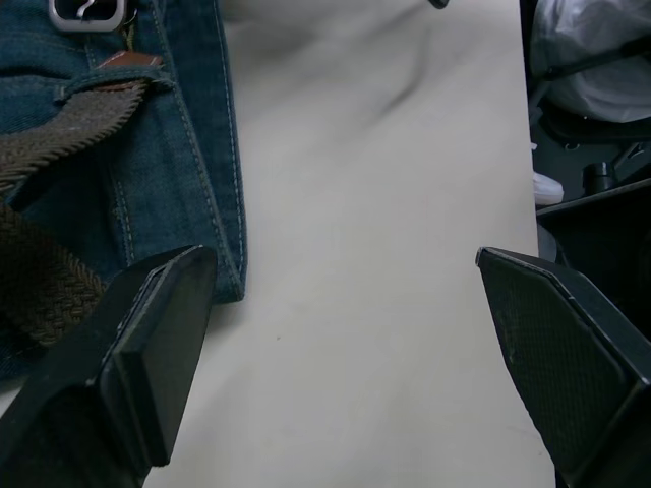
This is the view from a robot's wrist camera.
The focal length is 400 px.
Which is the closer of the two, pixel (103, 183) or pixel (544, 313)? pixel (544, 313)
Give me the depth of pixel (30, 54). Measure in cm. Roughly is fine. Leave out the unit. 19
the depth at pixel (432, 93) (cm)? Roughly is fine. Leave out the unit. 29
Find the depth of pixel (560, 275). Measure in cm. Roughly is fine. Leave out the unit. 7
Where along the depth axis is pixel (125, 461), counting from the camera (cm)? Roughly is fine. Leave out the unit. 6
